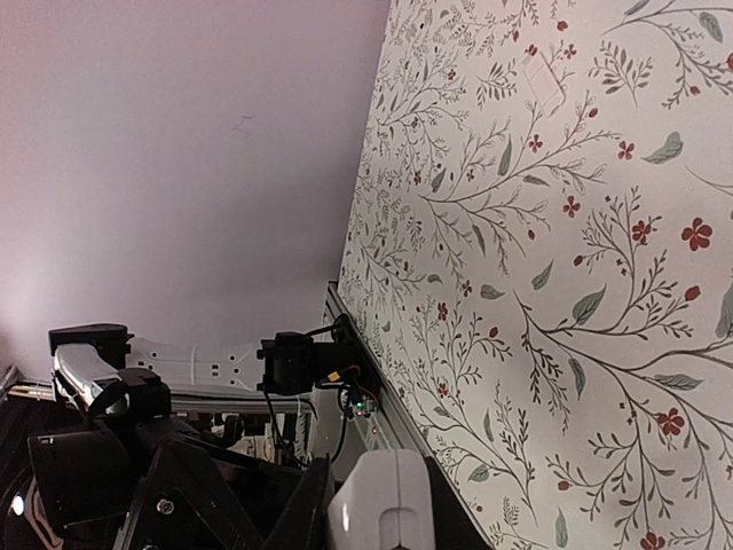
(1) Which sits in front relative to the camera, the spot at pixel (x=482, y=280) or the spot at pixel (x=605, y=110)?
Solution: spot at pixel (x=605, y=110)
(2) Tell me the distance from the viewpoint to the spot at pixel (x=70, y=162). (Unit: cm) Digits only.
Solution: 53.9
(3) Using depth, how far is the spot at pixel (x=70, y=162) from the spot at pixel (x=198, y=108)? (Unit: cm) Digits only.
Solution: 26.1
(4) Quick one: depth of the spot at pixel (x=198, y=108)? (Unit: cm) Digits only.
Solution: 58.3
(5) Camera-to-spot at pixel (x=117, y=392) range? (Unit: cm) Digits only.
Solution: 24.1
(6) Which is the far one, the spot at pixel (x=668, y=455) or the spot at pixel (x=424, y=375)?
Solution: spot at pixel (x=424, y=375)
(7) How far is the spot at pixel (x=668, y=455) to the spot at pixel (x=482, y=280)? (Unit: cm) Digits only.
Solution: 20.5
(8) Distance from the spot at pixel (x=605, y=110) to the spot at pixel (x=117, y=392)? (Unit: cm) Digits only.
Solution: 38.8
